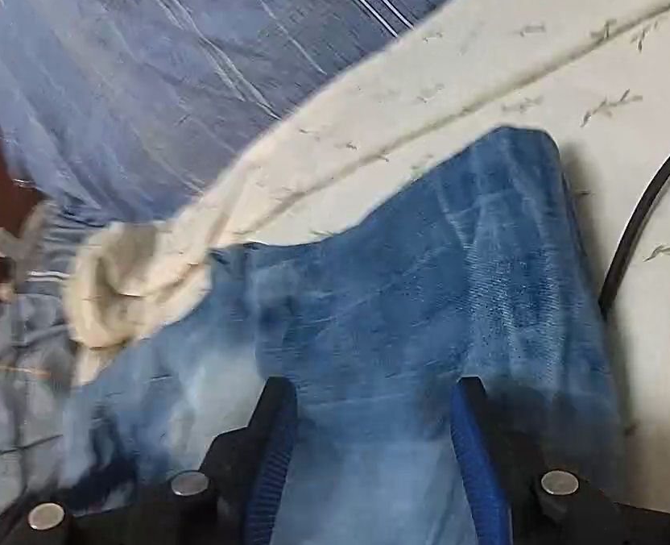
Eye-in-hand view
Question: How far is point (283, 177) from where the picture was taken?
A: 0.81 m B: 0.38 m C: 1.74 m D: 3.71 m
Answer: B

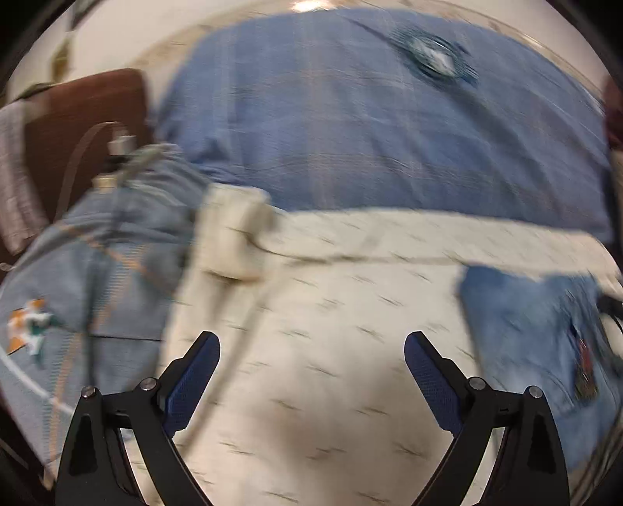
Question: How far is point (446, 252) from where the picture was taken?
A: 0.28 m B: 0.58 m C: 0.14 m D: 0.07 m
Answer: A

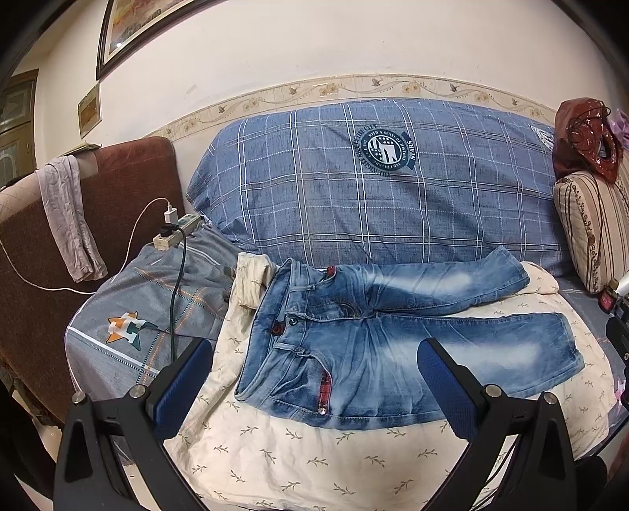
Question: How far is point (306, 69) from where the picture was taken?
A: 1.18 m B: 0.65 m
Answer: B

